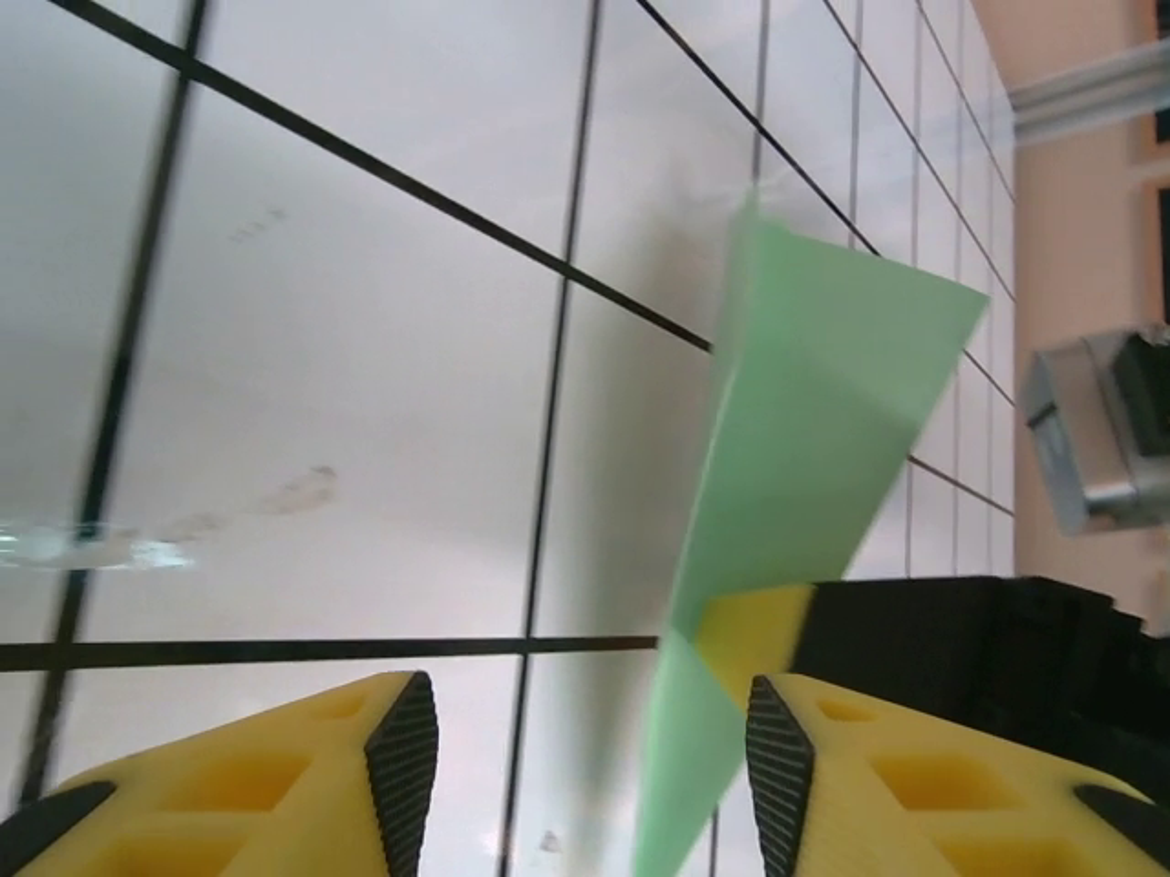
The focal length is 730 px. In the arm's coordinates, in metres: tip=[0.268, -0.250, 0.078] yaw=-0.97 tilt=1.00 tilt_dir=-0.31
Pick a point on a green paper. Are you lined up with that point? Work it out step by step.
Green paper: at (814, 397)
Going straight down, the gripper lands at: (307, 639)
Gap right in the picture ≈ 0.112 m
Gap up in the picture ≈ 0.055 m
Picture right, in the arm's axes = (cos(yaw), sin(yaw)) = (cos(-0.97), sin(-0.97)) = (0.565, -0.825)
Picture up, in the arm's axes = (-sin(yaw), cos(yaw)) = (0.825, 0.565)
Move = gap right × picture right + gap up × picture up = 0.112 × (0.565, -0.825) + 0.055 × (0.825, 0.565) = (0.109, -0.061) m
New position = tip + move = (0.268, -0.250) + (0.109, -0.061) = (0.377, -0.311) m
Length of the move = √(0.109² + (-0.061)²) = 0.125 m
Lined up (within 0.02 m)? 0.125 ≥ 0.02, so no
